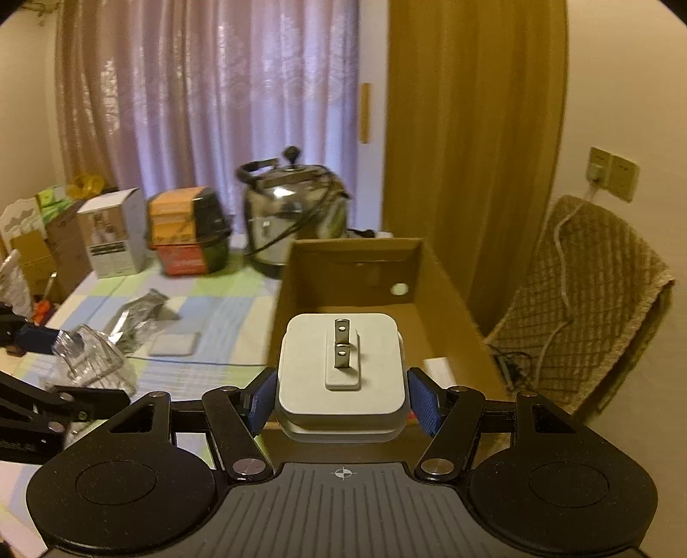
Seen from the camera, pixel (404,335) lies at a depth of 50.7 centimeters.
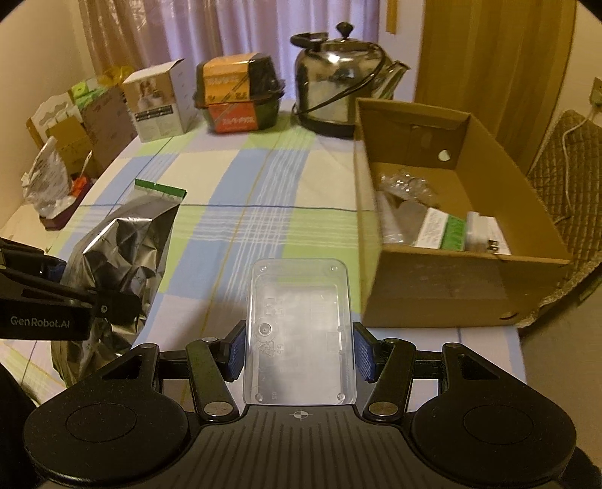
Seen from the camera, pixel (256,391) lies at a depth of 11.8 centimeters.
